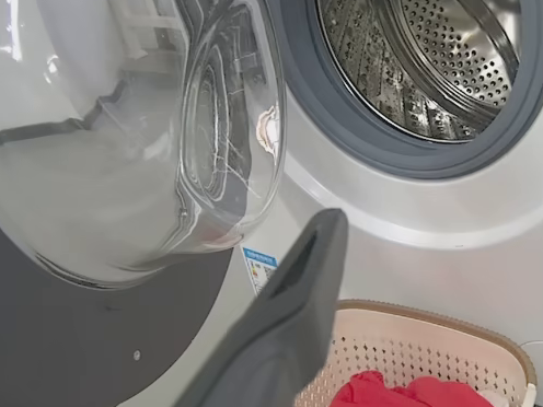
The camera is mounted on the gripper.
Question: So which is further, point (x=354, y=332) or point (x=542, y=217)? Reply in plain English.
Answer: Looks like point (x=354, y=332).

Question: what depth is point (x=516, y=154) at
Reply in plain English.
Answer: It's roughly 493 mm from the lens.

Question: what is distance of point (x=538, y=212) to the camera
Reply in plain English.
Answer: Close to 493 mm.

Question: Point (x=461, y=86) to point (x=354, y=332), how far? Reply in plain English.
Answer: About 482 mm.

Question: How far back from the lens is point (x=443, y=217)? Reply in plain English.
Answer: About 591 mm from the camera.

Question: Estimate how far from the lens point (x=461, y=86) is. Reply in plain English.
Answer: Roughly 906 mm.

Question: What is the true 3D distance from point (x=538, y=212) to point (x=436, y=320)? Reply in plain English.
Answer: They're about 199 mm apart.

